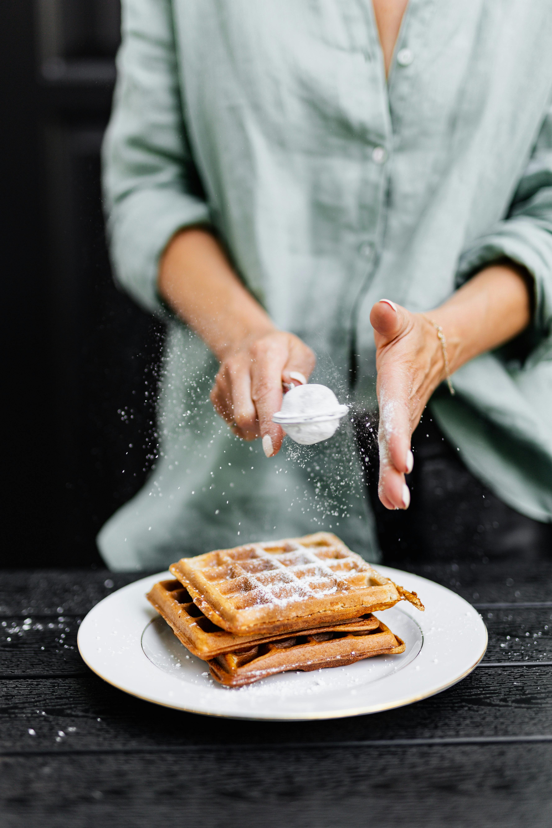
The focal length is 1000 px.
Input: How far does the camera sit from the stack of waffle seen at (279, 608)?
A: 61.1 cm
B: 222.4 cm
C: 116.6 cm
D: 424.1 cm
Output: A
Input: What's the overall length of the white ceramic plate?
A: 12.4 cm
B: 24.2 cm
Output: B
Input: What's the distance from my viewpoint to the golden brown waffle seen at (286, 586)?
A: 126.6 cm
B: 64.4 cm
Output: B
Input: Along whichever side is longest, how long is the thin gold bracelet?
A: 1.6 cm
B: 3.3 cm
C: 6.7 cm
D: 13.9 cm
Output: C
